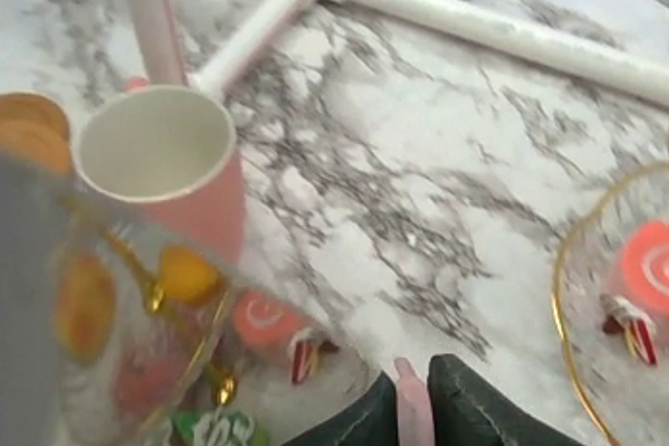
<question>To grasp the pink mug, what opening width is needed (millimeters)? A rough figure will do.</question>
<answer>89</answer>
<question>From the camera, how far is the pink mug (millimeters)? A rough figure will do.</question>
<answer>430</answer>
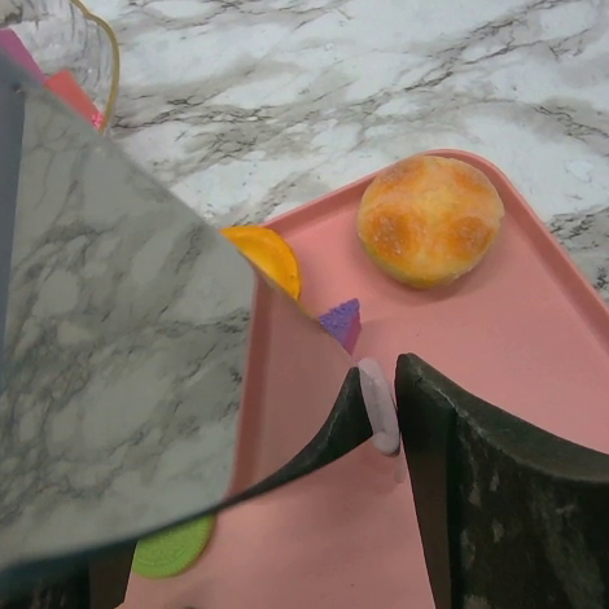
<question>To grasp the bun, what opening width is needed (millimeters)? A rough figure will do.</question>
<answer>65</answer>
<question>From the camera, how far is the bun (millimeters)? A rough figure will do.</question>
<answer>224</answer>
